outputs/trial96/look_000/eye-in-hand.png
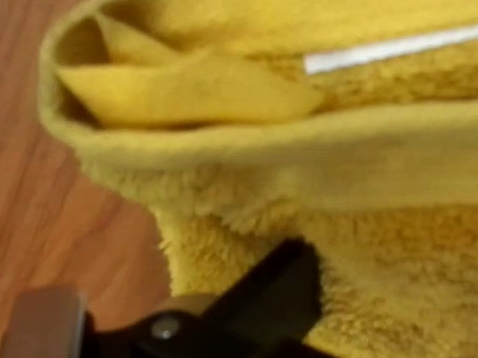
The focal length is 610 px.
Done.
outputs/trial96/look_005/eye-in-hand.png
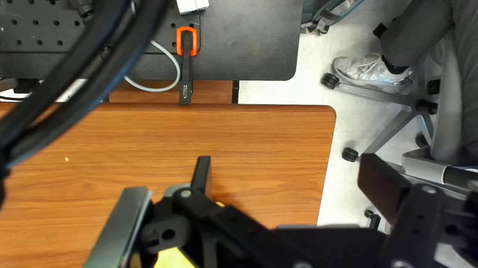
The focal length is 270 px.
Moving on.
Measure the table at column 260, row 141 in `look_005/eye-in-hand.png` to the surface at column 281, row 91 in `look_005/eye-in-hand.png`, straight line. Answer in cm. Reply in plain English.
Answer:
The actual distance between the table at column 260, row 141 in `look_005/eye-in-hand.png` and the surface at column 281, row 91 in `look_005/eye-in-hand.png` is close to 82.3 cm.
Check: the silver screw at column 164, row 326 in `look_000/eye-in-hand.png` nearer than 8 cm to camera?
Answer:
No.
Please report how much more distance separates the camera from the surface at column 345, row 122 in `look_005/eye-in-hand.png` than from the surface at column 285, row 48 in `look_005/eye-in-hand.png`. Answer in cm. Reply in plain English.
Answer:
Relative to the surface at column 285, row 48 in `look_005/eye-in-hand.png`, the surface at column 345, row 122 in `look_005/eye-in-hand.png` is further back by 88.5 cm.
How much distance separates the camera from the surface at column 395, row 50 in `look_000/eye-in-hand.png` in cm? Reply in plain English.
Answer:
The estimated depth of the surface at column 395, row 50 in `look_000/eye-in-hand.png` from the camera is 11.8 cm.
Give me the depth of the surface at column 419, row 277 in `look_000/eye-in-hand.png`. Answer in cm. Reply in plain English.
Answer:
Judging by eye, the surface at column 419, row 277 in `look_000/eye-in-hand.png` is 14.0 cm from the camera.
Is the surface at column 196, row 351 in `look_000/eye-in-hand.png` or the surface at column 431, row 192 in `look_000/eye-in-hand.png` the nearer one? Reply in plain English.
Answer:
Checking the surface at column 196, row 351 in `look_000/eye-in-hand.png` against the surface at column 431, row 192 in `look_000/eye-in-hand.png`, the one with less depth is the surface at column 196, row 351 in `look_000/eye-in-hand.png`.
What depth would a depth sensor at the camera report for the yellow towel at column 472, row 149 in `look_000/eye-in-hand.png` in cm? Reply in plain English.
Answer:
Looking through the camera, the yellow towel at column 472, row 149 in `look_000/eye-in-hand.png` is about 11.8 cm away.
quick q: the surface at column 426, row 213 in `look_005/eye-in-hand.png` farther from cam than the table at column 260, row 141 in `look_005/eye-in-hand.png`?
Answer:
No.
